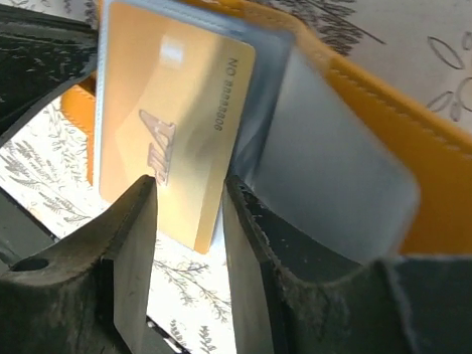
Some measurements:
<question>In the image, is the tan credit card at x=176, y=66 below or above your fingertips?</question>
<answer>Above.</answer>
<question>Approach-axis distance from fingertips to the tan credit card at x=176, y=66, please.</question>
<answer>1.0 inches.</answer>
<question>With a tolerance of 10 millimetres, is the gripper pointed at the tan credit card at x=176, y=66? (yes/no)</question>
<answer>No.</answer>
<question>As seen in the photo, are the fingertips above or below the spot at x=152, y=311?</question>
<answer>Above.</answer>
